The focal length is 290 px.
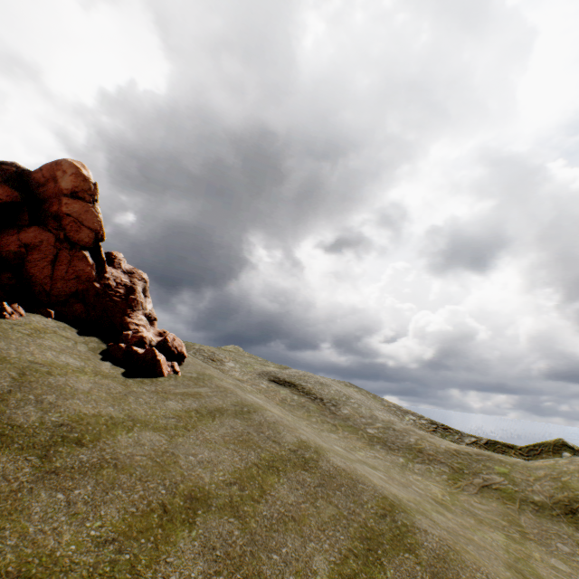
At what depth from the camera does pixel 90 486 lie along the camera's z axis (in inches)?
231

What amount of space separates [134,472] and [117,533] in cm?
143

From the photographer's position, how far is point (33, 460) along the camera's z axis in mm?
5922

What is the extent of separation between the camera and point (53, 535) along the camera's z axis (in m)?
4.83

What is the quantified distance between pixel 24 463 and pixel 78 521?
177 centimetres

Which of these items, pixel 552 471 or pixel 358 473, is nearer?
pixel 358 473

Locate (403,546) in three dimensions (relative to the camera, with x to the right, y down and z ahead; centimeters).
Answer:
(280, 634, 713)

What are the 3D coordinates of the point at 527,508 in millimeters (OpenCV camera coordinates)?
(14410, 13262, 17500)

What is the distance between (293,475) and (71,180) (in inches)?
645

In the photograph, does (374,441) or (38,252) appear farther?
(374,441)

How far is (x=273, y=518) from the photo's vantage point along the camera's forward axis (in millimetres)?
6816

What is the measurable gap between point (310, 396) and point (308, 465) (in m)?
23.8

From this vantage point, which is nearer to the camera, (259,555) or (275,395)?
(259,555)

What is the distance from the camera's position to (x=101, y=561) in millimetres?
4707

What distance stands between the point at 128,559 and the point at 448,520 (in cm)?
1171

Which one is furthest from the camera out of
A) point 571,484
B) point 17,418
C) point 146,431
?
point 571,484

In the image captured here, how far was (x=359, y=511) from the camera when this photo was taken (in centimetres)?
790

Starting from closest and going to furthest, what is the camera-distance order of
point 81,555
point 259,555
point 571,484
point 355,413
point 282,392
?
point 81,555
point 259,555
point 571,484
point 355,413
point 282,392

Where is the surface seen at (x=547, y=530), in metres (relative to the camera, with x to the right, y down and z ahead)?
(13.70, 12.78, 15.35)

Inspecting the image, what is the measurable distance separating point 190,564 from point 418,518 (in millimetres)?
6753

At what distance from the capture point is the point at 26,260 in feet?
42.3

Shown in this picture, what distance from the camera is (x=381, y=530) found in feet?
24.5

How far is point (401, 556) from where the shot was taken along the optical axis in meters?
6.83
